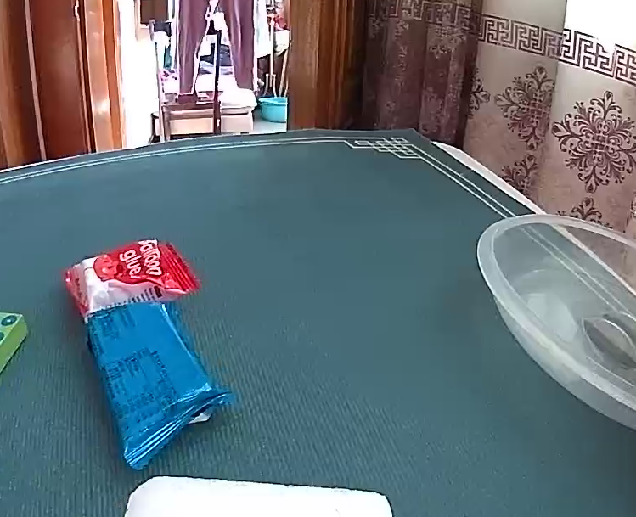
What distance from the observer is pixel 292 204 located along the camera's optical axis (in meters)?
0.434

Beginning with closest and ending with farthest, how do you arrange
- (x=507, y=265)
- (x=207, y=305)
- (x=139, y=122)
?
(x=207, y=305)
(x=507, y=265)
(x=139, y=122)

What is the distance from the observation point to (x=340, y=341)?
0.279 meters

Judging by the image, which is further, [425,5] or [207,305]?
[425,5]

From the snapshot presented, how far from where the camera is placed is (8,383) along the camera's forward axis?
0.229 meters

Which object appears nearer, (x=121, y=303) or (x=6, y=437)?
(x=6, y=437)

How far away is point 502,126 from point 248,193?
0.560 m

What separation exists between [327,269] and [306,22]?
43.4cm

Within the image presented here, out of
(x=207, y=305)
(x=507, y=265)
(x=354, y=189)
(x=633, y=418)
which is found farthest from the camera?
(x=354, y=189)

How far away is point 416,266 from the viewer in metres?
0.361

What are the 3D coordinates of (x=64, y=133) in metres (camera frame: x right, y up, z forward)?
(-0.669, 0.383, 1.302)

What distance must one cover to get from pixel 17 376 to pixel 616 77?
727mm

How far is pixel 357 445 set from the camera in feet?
0.708

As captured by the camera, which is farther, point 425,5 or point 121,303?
point 425,5

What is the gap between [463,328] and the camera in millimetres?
301

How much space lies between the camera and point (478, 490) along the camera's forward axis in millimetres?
199

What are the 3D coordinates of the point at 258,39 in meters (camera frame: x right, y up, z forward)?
(-0.268, 1.159, 2.551)

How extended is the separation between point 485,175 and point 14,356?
501mm

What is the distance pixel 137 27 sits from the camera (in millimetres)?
2674

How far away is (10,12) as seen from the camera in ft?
3.420

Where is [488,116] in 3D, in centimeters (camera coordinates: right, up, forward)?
(28.4, 25.2, 83.3)

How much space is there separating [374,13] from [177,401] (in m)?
1.002

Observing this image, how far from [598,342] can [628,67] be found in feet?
1.583
